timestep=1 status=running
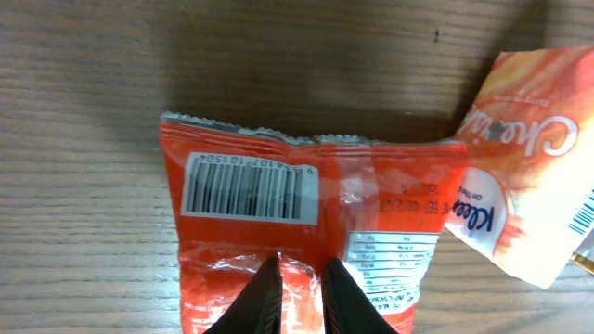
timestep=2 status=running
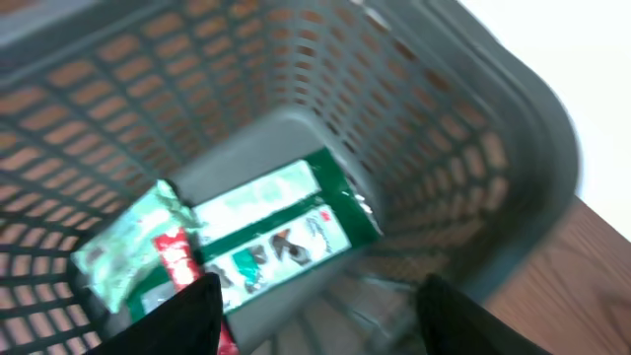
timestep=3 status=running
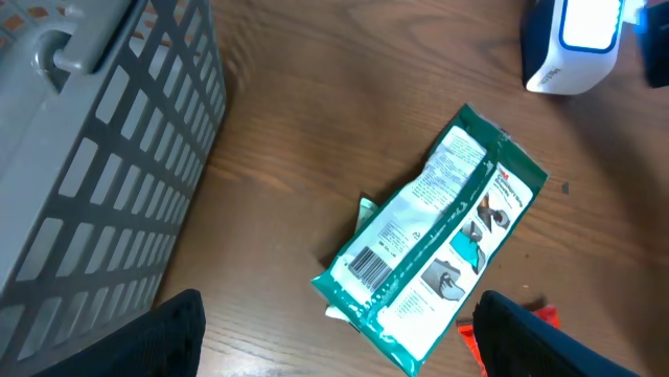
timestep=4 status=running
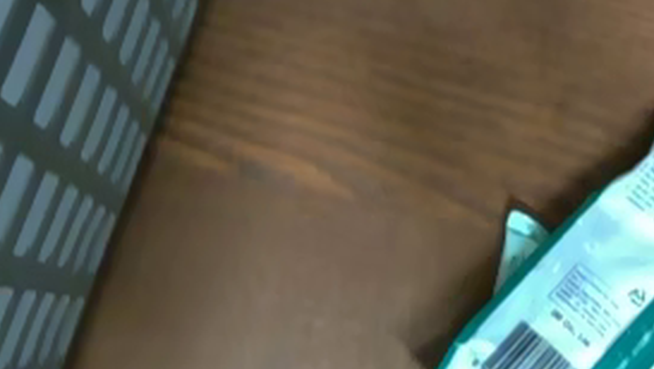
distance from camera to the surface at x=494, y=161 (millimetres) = 395
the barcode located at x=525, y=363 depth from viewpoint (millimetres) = 335
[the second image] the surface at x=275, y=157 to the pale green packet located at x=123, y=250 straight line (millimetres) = 209
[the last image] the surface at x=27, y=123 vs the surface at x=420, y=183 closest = surface at x=27, y=123
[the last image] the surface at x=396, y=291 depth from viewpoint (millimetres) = 385
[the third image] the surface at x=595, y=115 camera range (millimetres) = 456
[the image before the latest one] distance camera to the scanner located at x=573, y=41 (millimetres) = 394
